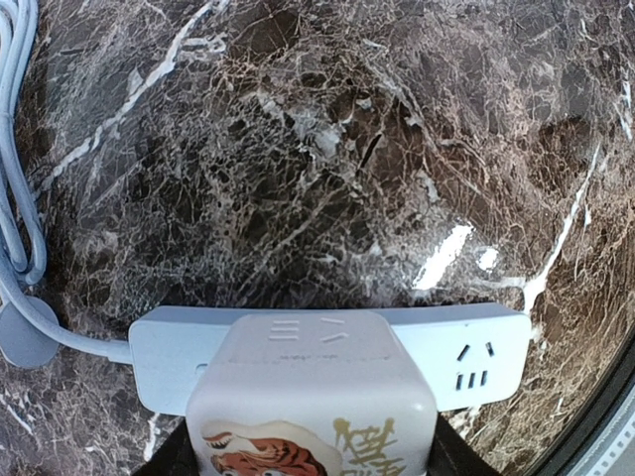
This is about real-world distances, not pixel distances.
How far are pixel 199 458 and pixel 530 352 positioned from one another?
0.178 m

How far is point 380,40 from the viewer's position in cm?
13.8

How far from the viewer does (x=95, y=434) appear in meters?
0.152

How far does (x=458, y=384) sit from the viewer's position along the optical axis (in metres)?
0.128

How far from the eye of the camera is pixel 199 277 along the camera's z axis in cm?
14.6

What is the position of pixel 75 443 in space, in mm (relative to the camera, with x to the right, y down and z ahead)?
(-147, 129, 152)

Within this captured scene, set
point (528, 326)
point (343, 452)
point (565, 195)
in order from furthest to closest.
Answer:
point (565, 195) > point (528, 326) > point (343, 452)

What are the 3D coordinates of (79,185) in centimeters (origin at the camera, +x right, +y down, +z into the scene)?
(-11.1, -2.6, 13.8)

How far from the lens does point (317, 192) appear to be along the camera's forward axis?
0.473 feet

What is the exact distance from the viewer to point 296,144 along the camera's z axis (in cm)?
14.2

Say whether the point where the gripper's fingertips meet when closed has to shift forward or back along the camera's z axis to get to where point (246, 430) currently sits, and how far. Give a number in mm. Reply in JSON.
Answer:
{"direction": "back", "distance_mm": 30}

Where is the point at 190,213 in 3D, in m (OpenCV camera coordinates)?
(-0.052, -0.011, 0.143)

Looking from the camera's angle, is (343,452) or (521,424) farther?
(521,424)

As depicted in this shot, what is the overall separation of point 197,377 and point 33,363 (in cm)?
9.2

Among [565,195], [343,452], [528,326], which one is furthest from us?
[565,195]

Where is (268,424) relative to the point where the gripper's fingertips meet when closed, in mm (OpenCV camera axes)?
(-11, -16, -30)

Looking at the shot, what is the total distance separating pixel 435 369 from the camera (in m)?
0.126

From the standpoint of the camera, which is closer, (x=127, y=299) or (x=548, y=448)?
(x=127, y=299)

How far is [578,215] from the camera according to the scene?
0.152 m

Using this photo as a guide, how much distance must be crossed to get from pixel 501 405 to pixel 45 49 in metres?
0.330

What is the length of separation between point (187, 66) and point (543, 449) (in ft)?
1.046

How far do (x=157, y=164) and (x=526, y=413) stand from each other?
0.249m

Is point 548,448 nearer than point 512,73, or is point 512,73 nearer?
point 512,73

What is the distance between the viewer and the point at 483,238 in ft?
0.492

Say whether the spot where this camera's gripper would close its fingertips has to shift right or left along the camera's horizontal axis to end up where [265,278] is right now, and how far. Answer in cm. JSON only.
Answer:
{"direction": "left", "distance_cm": 2.1}

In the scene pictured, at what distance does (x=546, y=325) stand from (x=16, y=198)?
0.290 meters

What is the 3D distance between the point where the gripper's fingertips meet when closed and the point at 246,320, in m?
0.039
